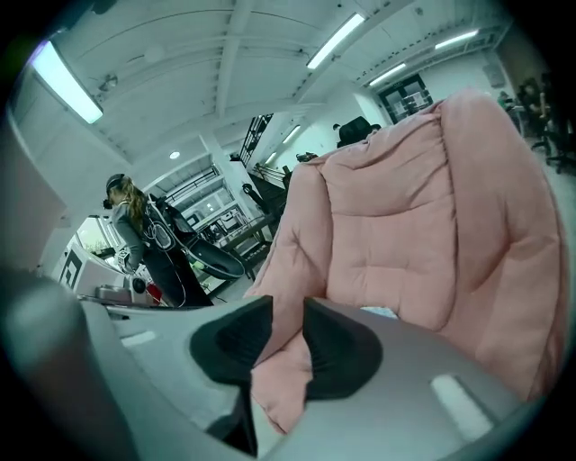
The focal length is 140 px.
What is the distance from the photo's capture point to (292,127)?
442.3 centimetres

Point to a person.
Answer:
(136, 225)

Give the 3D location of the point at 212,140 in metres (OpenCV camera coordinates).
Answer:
(-1.467, -1.746, 2.175)

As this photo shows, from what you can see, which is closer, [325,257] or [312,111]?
[325,257]

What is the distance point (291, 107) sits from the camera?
2.941m

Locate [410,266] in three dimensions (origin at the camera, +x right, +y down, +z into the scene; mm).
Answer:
(292, 87, 254)

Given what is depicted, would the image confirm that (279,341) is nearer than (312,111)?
Yes

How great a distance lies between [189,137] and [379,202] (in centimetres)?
314.7

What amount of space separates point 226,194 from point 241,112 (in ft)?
6.206

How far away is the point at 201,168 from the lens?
2.090m

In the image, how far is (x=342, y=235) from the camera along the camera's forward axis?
16.30 inches

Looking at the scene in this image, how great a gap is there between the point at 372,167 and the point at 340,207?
0.503 feet

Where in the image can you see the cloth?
(382, 313)

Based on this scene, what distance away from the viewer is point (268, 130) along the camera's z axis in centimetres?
421.3

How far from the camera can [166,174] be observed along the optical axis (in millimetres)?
1483

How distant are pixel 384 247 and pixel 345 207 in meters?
0.164

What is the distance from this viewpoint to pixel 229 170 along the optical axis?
90.41 inches

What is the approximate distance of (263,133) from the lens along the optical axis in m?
4.376

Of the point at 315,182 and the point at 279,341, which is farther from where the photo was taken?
the point at 315,182
